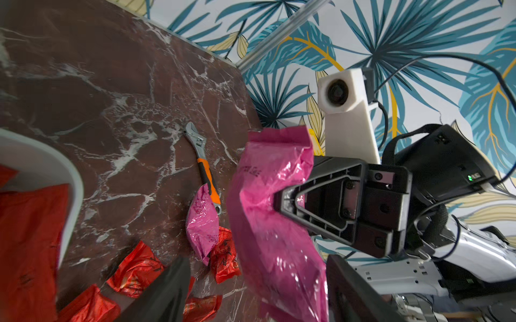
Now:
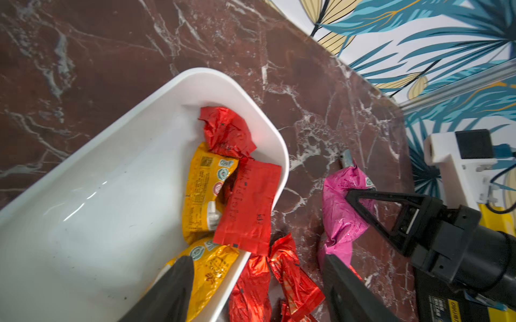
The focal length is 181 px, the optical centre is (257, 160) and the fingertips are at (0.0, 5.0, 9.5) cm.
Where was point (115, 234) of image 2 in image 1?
out of view
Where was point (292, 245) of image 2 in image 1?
[147, 253]
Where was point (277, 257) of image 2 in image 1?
[129, 278]
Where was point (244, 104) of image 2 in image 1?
out of view
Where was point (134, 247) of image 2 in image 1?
out of view
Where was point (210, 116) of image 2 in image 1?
out of view
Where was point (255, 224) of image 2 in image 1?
[20, 292]
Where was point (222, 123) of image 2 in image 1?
out of view
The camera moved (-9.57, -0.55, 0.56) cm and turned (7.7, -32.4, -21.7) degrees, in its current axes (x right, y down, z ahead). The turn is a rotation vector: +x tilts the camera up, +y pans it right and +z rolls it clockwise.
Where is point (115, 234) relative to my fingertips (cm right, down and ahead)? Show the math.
Match in image 1: out of view, so can't triangulate
Depth ≈ 18.1 cm
Right of the camera ≈ -14.3 cm
Down from the camera ≈ 7.0 cm
From the fingertips = (right, down, depth) − fingertips = (-14.3, 7.0, 18.1) − (0.0, 5.0, 9.5) = (-14.3, 2.0, 8.6) cm
Between the fingers? no
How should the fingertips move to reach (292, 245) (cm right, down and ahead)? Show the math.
Match in image 1: (147, 253)
Lens distortion: small
Without the rotation = (147, 253) rotated by (-7.7, 32.4, 21.7) degrees = (230, 240)
Shift in x = 230 − 292 = -62 px
Pixels from centre = 230 − 257 = -27 px
Depth = (focal length × move right − pixels from centre × move ahead) ÷ shift = (181 × (-9.57) − (-27) × 0.56) ÷ (-62) = (-1732.17 − (-15.12)) ÷ (-62) = -1717.05 ÷ (-62) = 27.7 cm
Right of the camera ≈ 5.3 cm
Down from the camera ≈ 12.2 cm
From the fingertips = (right, down, depth) − fingertips = (5.3, 12.2, 27.7) − (0.0, 5.0, 9.5) = (5.3, 7.2, 18.2) cm
Between the fingers? no
